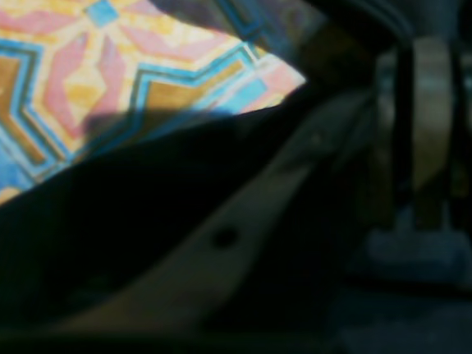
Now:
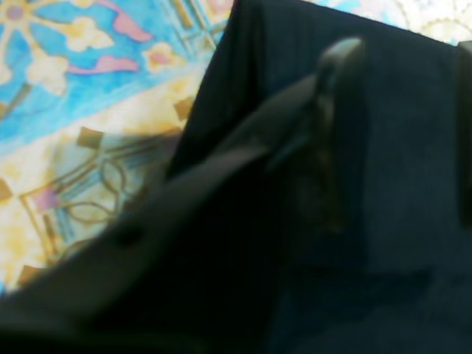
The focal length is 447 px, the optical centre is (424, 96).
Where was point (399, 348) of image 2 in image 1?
out of view
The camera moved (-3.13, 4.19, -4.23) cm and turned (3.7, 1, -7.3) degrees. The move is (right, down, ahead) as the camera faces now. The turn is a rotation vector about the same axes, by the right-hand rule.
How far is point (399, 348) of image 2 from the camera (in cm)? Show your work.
Same point in image 1: out of view, so can't triangulate
Estimated depth ≈ 18.7 cm
